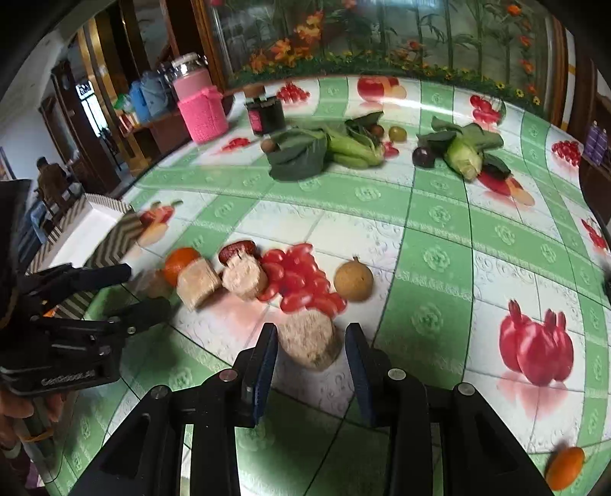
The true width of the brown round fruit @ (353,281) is 2.4 cm.
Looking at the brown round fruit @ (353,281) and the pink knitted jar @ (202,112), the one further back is the pink knitted jar.
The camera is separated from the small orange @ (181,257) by 15.2 cm.
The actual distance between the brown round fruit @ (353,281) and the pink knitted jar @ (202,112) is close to 41.2 cm.
